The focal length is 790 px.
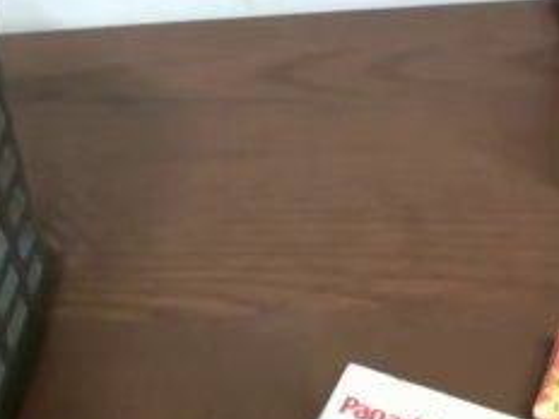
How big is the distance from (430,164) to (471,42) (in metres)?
0.16

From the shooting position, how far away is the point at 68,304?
17.68 inches

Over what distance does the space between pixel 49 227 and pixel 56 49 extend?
0.745 feet

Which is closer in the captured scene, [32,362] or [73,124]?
[32,362]

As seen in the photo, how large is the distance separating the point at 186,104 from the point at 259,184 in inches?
4.36

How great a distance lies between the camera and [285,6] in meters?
0.68

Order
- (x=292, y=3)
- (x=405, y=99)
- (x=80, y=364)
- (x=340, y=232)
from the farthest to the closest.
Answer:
(x=292, y=3) → (x=405, y=99) → (x=340, y=232) → (x=80, y=364)

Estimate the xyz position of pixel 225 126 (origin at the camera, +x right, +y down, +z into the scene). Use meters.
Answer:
(-0.038, -0.059, 0.565)

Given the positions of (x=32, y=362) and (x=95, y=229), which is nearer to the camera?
(x=32, y=362)

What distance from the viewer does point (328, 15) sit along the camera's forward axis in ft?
2.19

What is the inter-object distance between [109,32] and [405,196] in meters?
0.33

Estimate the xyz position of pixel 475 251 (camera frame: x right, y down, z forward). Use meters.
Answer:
(0.115, 0.025, 0.455)

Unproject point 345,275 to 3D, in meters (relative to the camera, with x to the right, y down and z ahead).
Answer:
(0.038, 0.038, 0.449)

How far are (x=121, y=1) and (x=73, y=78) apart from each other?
0.09m

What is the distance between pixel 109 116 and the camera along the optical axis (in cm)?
58.6

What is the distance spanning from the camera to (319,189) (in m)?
0.51

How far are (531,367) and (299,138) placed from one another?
23.1 cm

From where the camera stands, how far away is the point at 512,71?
1.930ft

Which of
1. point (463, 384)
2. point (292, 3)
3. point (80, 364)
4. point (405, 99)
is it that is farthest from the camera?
point (292, 3)

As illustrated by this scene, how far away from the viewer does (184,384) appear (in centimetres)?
40.1

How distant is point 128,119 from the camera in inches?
22.87

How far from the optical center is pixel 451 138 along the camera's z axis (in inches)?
20.97
